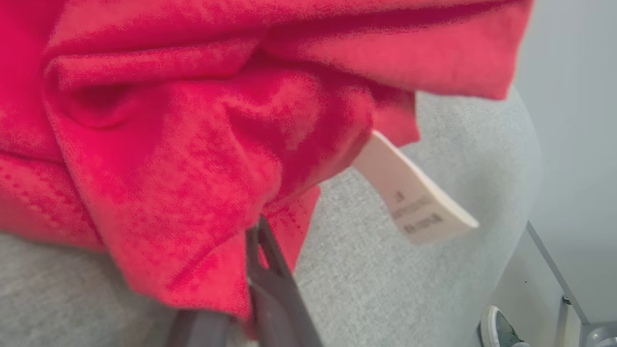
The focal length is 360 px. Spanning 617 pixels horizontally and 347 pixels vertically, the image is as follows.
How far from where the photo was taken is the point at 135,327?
0.084 meters

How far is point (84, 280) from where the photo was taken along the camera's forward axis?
0.255 ft

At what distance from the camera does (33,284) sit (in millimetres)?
70

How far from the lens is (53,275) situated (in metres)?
0.073

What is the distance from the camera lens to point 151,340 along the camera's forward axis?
0.281 feet

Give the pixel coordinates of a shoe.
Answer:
(495,335)

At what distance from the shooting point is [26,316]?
0.219 ft
